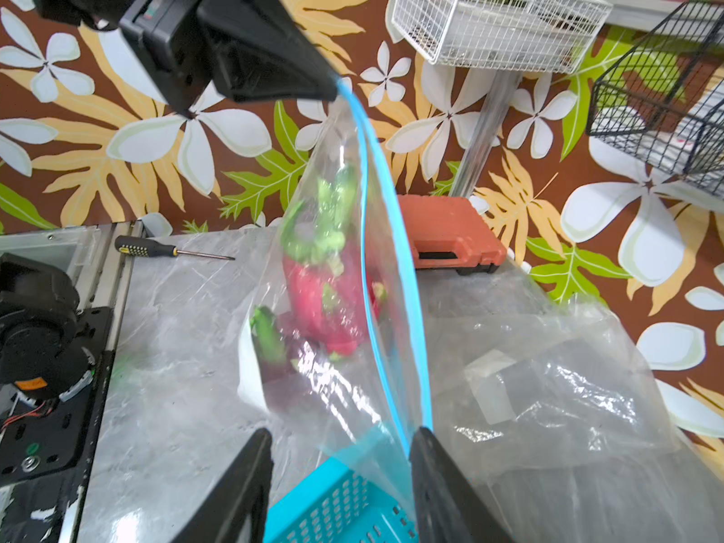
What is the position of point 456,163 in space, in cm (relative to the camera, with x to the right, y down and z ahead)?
(23.0, -24.7, 76.9)

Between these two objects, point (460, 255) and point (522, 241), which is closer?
point (460, 255)

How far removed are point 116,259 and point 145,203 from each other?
0.382ft

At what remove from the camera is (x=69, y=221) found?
50.6 cm

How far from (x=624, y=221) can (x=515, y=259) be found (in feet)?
0.706

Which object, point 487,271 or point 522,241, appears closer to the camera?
point 487,271

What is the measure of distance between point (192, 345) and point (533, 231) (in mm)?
665

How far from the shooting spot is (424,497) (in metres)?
0.076

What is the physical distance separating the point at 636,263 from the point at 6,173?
3.224 feet

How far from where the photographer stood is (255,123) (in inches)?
20.69

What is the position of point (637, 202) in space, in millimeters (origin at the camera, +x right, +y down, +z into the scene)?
(415, -97, 493)

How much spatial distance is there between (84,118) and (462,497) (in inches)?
24.51

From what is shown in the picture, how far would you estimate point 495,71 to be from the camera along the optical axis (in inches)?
25.60

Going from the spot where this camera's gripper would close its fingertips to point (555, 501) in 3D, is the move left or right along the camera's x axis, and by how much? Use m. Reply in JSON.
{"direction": "right", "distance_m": 0.223}

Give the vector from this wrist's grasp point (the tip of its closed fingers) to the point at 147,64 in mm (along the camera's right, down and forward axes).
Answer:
(-112, -156, 63)

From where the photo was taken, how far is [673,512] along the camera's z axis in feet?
1.241

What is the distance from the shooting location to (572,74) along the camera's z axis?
0.552m

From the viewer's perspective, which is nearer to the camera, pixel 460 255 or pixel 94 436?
pixel 94 436

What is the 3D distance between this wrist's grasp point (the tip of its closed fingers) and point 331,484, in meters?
0.178

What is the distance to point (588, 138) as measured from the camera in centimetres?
54.1

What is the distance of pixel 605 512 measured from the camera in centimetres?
36.3

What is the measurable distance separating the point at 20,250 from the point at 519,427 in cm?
80.1

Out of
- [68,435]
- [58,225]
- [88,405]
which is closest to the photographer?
[68,435]

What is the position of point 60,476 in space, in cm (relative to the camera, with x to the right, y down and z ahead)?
(-30.3, 19.2, 28.2)

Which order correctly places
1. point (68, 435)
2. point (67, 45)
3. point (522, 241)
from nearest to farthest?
point (68, 435), point (67, 45), point (522, 241)

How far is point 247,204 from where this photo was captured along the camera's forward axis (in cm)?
62.3

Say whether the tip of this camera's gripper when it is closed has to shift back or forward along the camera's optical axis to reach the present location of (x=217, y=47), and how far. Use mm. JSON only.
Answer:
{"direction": "forward", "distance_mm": 74}
